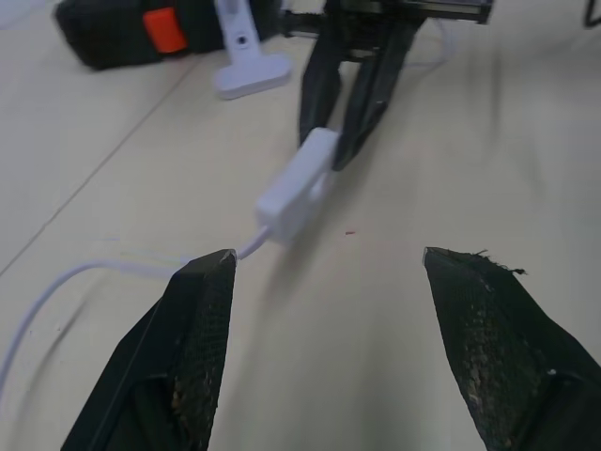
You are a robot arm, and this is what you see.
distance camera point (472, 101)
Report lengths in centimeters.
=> It's about 28.0 centimeters away.
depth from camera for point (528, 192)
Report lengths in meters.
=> Roughly 0.224 meters from the viewpoint.
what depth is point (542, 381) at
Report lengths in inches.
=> I'd estimate 2.3 inches.
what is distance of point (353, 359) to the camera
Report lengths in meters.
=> 0.179 meters from the camera.
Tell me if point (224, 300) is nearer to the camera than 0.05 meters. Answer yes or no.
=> No.
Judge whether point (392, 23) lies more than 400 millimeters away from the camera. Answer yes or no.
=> No.
